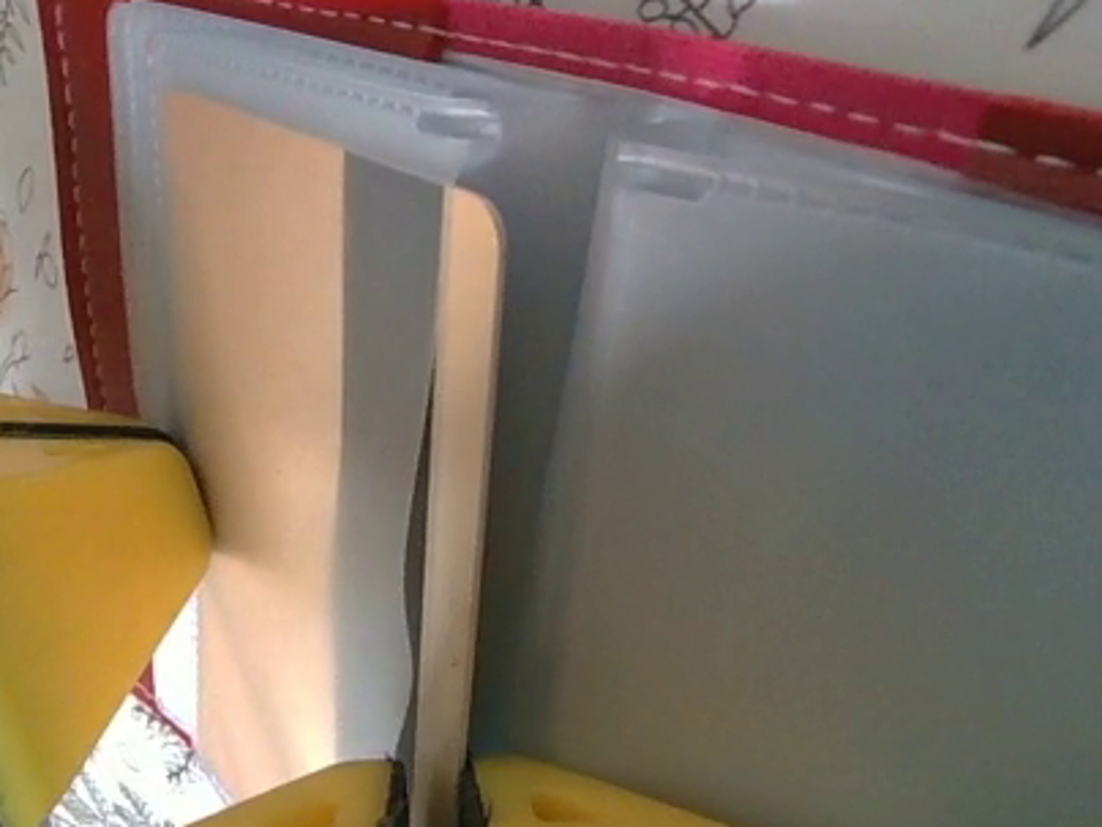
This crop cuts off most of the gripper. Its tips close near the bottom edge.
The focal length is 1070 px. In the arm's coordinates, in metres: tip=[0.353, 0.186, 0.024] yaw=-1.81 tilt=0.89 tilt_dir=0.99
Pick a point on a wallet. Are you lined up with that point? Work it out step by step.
Wallet: at (762, 440)
Where the gripper would land if it went straight down: (436, 806)
Gap right in the picture: about 0.028 m
Gap up in the picture: about 0.037 m
Picture right, in the arm's axes = (cos(yaw), sin(yaw)) = (cos(-1.81), sin(-1.81)) = (-0.237, -0.972)
Picture up, in the arm's axes = (-sin(yaw), cos(yaw)) = (0.972, -0.237)
Move = gap right * picture right + gap up * picture up = 0.028 * (-0.237, -0.972) + 0.037 * (0.972, -0.237) = (0.029, -0.036) m
Goal = tip + move = (0.353, 0.186) + (0.029, -0.036) = (0.382, 0.150) m
Distance to move = sqrt(0.029^2 + (-0.036)^2) = 0.046 m
Lined up (within 0.02 m)? 0.046 >= 0.02, so no
